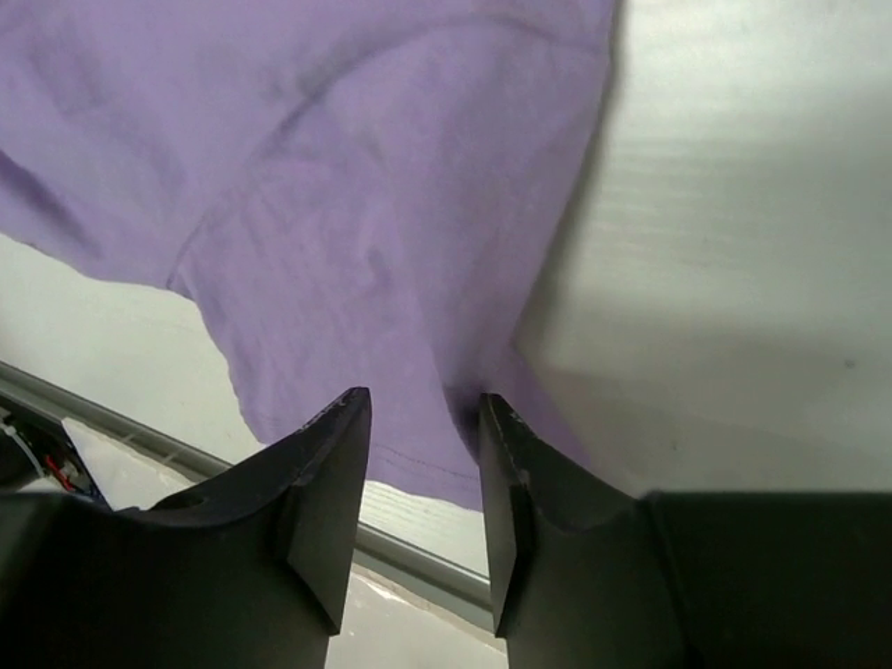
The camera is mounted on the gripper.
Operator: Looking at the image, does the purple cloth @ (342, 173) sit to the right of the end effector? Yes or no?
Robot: No.
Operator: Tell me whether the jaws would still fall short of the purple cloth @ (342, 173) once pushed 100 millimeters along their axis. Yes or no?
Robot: No.
